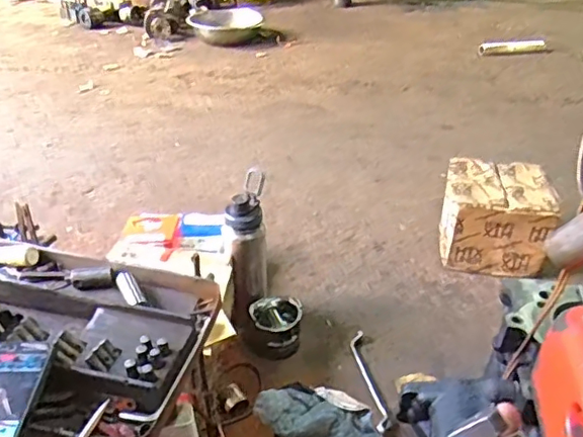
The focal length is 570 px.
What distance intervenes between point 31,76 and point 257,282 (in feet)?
5.147

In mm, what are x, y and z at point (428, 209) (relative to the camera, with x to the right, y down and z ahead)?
(343, -22, 1427)

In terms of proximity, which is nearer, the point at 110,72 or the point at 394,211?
the point at 394,211

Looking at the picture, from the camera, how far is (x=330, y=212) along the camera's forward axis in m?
1.435

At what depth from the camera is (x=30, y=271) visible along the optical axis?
643 millimetres

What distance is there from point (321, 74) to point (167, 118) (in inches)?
27.68

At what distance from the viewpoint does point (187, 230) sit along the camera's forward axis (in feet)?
3.877

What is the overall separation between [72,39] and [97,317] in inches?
89.98

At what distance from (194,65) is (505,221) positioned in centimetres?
154.8

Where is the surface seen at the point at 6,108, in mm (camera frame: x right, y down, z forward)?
(-951, -367, 1904)

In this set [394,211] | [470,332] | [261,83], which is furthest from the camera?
[261,83]

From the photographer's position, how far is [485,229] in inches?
46.84

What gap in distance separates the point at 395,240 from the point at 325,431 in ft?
2.447

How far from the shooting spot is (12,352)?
50.0 cm

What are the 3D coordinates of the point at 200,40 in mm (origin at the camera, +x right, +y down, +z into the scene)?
(-406, -796, 2555)

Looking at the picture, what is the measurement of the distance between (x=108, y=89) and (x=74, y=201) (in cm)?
77.5

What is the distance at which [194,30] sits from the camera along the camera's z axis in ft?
8.488

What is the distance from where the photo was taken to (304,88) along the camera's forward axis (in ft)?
7.007

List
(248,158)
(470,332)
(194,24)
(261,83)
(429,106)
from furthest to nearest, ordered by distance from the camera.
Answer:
(194,24)
(261,83)
(429,106)
(248,158)
(470,332)

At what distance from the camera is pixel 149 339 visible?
0.526 meters

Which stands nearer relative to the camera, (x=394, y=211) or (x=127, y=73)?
(x=394, y=211)

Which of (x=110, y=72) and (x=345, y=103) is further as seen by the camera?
(x=110, y=72)

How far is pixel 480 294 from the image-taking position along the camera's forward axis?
3.857ft
